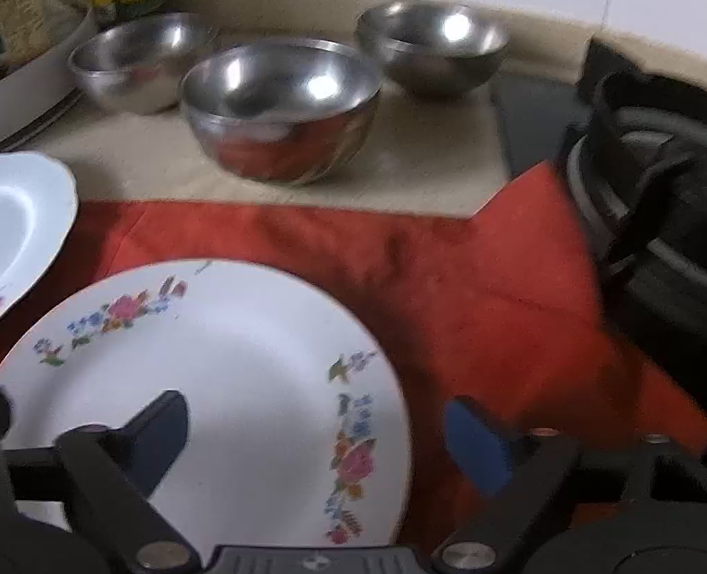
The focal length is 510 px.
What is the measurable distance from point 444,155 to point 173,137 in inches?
7.20

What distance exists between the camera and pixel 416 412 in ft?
0.647

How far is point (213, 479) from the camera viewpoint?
177 millimetres

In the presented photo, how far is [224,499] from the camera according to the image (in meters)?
0.173

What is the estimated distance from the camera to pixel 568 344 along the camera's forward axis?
0.186 meters

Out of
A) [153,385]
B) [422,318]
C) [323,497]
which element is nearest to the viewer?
[323,497]

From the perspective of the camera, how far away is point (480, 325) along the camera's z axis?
0.730 feet

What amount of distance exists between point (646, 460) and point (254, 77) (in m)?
0.286

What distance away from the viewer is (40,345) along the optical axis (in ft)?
0.652

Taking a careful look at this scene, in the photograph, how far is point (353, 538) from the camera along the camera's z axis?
15.7cm

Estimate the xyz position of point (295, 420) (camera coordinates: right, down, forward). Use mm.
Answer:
(-21, 50, 191)

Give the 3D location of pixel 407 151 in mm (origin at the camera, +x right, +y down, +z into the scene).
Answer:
(35, -86, 324)

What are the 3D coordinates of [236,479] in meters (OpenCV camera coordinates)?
(-0.042, 0.070, 0.178)

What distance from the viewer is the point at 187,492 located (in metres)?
0.173

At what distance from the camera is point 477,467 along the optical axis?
0.108 meters

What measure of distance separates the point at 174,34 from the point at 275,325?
274mm

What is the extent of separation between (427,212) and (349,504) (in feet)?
0.557

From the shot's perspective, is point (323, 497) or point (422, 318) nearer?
point (323, 497)

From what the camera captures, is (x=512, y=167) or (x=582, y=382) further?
(x=512, y=167)

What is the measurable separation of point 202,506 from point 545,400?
13.0 centimetres

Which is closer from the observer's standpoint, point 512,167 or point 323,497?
point 323,497

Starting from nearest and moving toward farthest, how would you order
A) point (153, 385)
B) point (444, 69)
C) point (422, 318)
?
point (153, 385) < point (422, 318) < point (444, 69)

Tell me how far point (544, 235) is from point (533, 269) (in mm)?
17
